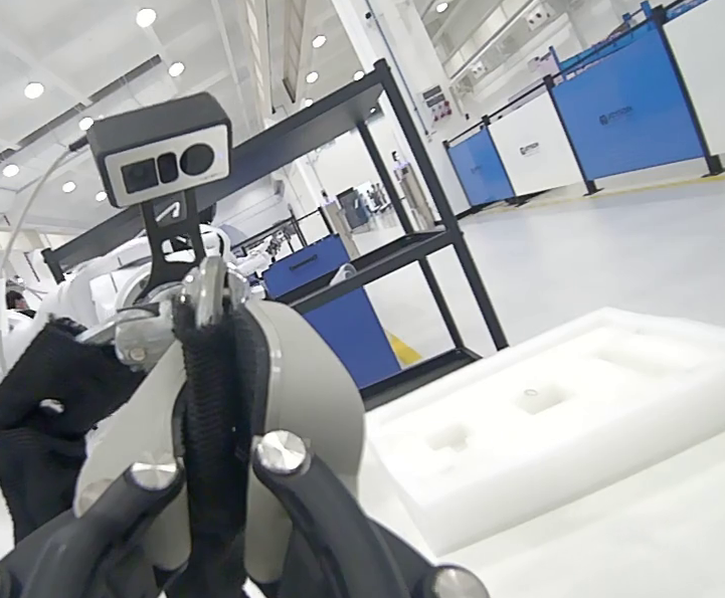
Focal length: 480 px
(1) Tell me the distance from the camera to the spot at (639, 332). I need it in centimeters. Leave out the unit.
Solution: 51
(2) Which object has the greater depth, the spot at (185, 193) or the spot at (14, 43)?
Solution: spot at (14, 43)
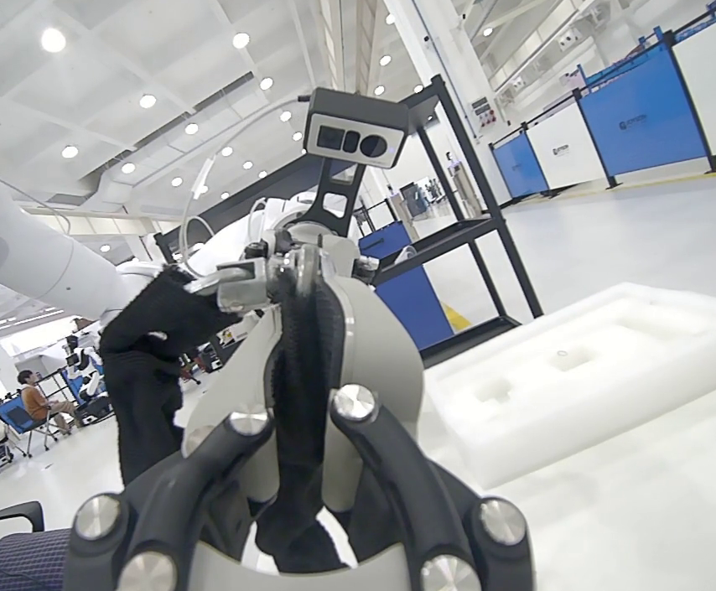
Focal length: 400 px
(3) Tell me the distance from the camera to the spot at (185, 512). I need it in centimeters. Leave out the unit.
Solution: 7
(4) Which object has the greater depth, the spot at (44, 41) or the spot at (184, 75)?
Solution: spot at (184, 75)
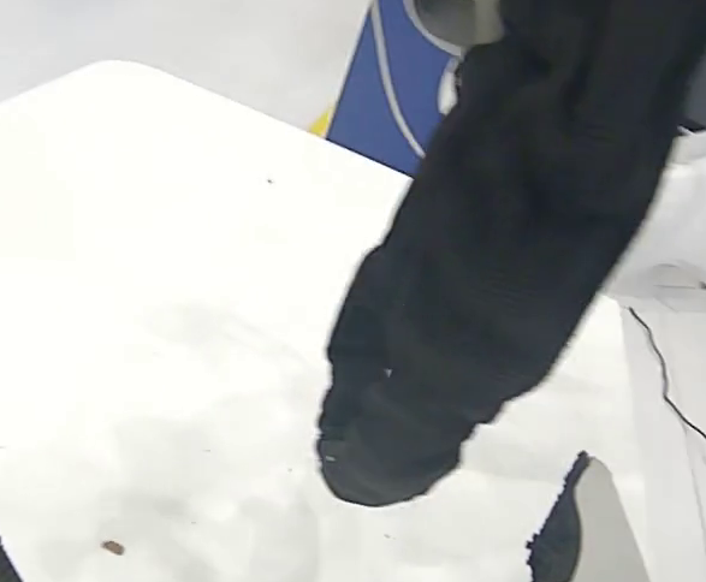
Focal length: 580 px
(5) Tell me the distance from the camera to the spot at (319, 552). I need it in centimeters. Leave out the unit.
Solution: 27
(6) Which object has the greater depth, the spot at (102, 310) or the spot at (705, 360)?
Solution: spot at (705, 360)
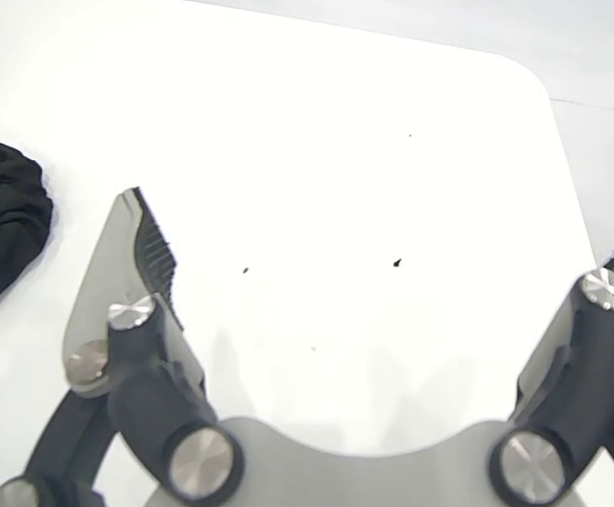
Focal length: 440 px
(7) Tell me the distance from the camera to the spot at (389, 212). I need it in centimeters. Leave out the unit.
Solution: 30
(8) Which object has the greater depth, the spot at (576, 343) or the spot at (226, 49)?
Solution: spot at (226, 49)
